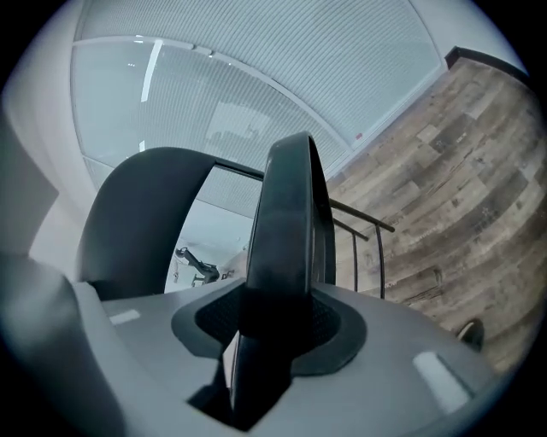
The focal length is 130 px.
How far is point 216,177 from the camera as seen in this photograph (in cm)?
107.1

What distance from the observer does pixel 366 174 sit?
761mm

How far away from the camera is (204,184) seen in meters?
1.125

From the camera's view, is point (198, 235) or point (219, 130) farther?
point (198, 235)

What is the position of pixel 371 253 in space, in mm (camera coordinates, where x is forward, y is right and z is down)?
(602, 547, 201)

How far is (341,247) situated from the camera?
0.769 metres

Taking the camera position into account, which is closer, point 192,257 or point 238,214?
point 238,214

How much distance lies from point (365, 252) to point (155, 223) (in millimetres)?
881

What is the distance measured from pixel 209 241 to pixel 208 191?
1157 millimetres

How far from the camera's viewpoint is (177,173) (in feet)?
0.645

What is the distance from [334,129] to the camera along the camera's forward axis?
2.482 ft

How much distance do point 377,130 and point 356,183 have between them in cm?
46.2

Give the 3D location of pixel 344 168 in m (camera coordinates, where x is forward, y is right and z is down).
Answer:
(0.941, 0.590, -0.396)

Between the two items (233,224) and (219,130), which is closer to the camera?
(219,130)

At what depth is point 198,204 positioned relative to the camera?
133.4cm

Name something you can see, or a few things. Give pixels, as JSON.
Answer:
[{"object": "backrest", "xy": [146, 221]}]

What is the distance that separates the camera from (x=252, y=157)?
942 mm

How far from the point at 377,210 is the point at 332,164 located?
55.1cm
